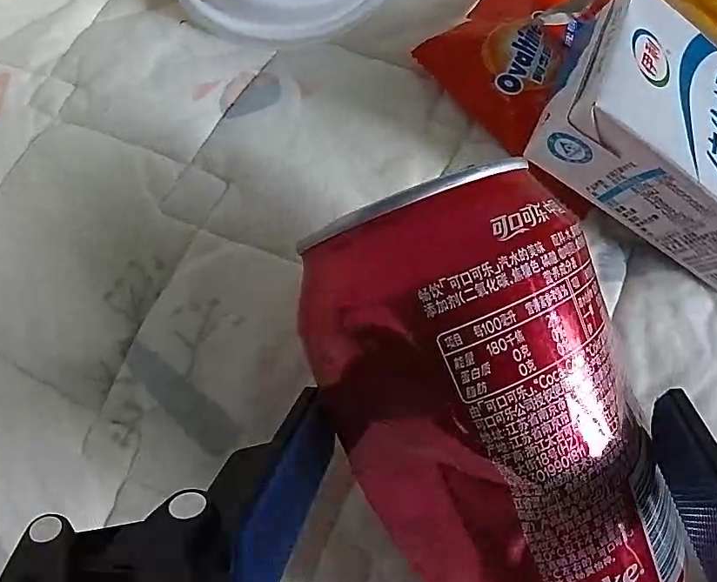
[INFO] depth of pixel (230, 339): 15.4 cm
[INFO] depth of pixel (470, 458): 9.2 cm
[INFO] depth of pixel (622, 277): 17.3 cm
[INFO] depth of pixel (673, 464): 9.2 cm
